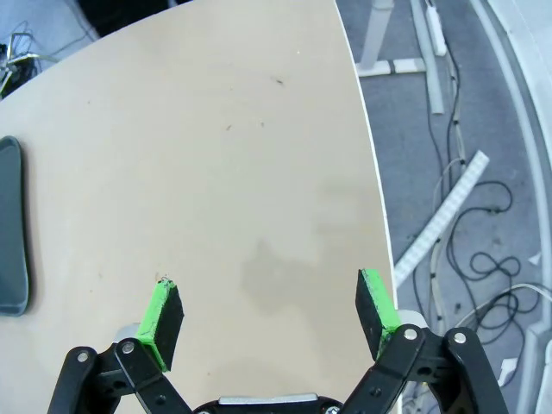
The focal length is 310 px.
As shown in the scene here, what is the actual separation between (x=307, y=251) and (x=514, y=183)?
1.158m

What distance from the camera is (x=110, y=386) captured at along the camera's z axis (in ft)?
0.269

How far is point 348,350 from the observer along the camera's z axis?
0.248 metres

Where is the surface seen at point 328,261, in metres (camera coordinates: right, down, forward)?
(0.041, 0.041, 0.261)

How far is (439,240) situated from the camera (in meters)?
1.024

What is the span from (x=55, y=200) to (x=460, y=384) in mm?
428

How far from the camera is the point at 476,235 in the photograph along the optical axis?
1000mm

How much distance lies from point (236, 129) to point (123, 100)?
155 millimetres

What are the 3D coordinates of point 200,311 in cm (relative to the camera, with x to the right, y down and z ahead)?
(-7.4, 9.1, 27.6)

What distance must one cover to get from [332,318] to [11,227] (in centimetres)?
44.9

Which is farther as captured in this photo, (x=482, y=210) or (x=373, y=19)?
(x=482, y=210)

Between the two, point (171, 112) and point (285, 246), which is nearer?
point (285, 246)

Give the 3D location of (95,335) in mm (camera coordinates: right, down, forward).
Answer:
(-211, 139, 295)

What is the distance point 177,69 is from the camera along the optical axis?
1.018ft

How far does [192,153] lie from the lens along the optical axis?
29.5 cm

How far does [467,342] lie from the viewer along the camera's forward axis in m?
0.081

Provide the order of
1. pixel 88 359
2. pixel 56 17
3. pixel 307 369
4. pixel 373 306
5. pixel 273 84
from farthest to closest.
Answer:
pixel 56 17 → pixel 273 84 → pixel 307 369 → pixel 373 306 → pixel 88 359

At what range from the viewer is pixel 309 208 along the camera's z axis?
0.882ft

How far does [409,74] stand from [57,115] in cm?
119.7

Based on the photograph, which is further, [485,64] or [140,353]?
[485,64]

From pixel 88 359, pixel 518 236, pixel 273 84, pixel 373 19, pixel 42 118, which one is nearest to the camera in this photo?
pixel 88 359

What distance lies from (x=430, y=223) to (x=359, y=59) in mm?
684

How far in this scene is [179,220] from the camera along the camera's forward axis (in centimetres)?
28.9
